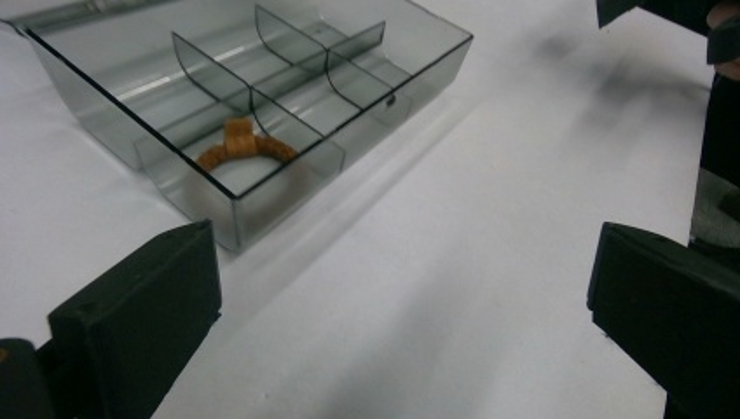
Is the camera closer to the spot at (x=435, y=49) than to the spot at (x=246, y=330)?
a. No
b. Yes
a.
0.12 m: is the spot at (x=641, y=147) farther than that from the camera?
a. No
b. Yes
b.
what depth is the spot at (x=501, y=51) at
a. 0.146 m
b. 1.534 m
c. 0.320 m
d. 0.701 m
c.
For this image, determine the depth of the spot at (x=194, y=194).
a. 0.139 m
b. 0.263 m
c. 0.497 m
a.
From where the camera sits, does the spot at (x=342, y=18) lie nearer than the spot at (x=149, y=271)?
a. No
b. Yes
a.
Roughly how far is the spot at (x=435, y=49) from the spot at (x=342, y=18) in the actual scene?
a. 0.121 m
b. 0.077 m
b.
